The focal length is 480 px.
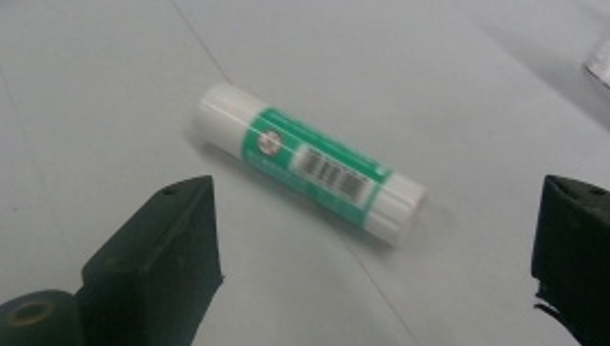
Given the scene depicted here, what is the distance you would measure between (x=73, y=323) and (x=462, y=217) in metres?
0.158

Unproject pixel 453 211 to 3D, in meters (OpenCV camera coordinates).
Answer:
(0.061, 0.016, 0.192)

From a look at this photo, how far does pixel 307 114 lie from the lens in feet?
0.725

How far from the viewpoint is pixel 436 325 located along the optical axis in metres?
0.166

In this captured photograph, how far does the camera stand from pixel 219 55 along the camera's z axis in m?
0.243

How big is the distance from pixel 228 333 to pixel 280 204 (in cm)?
5.4

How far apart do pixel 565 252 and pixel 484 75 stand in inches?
6.64

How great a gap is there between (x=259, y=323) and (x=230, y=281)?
0.063 feet

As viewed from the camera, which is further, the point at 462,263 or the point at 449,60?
the point at 449,60

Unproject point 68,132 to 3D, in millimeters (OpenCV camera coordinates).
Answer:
(-104, -18, 216)

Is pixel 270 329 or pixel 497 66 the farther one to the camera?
pixel 497 66

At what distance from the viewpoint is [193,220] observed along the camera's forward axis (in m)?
0.085

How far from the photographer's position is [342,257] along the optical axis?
0.595ft

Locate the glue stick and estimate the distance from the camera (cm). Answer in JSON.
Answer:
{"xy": [309, 158], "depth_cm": 17.7}

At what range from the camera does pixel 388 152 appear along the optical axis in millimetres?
209

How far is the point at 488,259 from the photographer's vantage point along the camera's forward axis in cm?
18.0

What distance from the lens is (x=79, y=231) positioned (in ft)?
0.618

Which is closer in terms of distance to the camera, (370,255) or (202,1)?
(370,255)
